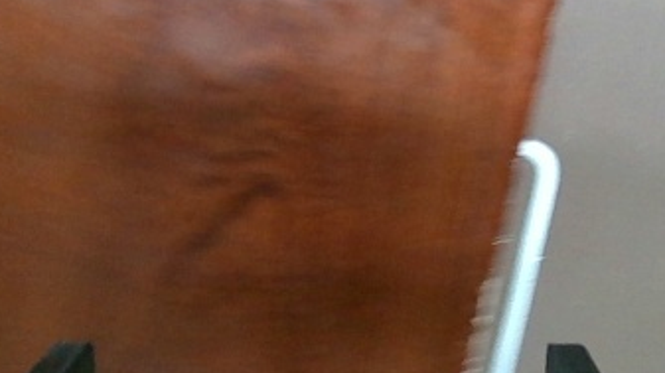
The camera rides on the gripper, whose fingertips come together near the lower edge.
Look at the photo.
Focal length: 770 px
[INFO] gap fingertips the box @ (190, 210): 0.153 metres.
